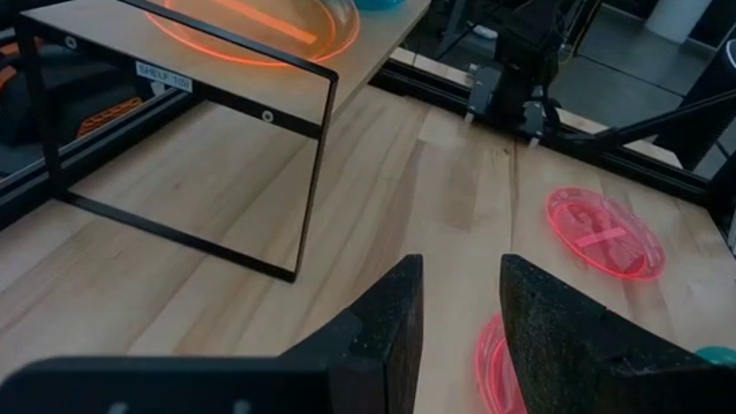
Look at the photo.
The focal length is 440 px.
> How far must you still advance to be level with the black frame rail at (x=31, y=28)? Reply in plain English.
Depth-wise, along the approach, the black frame rail at (x=31, y=28) lies in front of the fingers by 7.5 in.
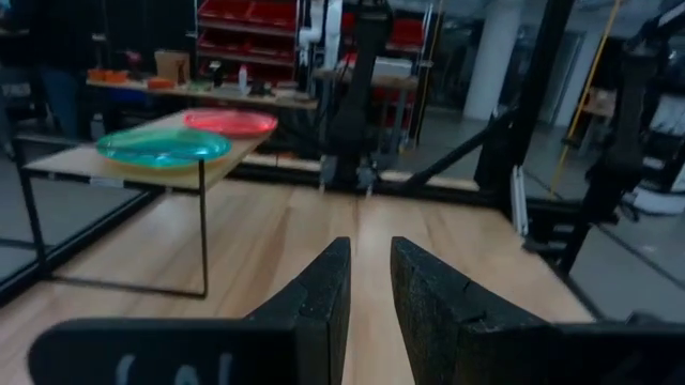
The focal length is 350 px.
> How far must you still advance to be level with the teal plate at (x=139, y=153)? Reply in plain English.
Depth-wise, along the approach, the teal plate at (x=139, y=153) lies in front of the fingers by 11.3 in.
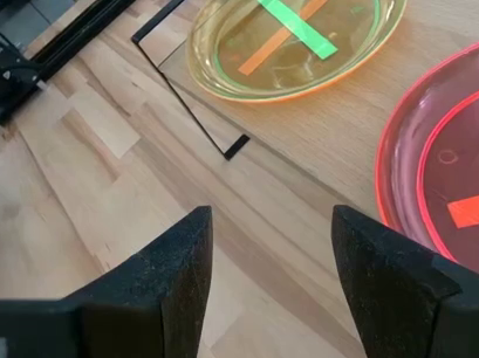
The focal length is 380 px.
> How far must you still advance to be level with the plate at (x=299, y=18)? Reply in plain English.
Depth-wise, along the approach, the plate at (x=299, y=18) lies in front of the fingers by 7.7 in.
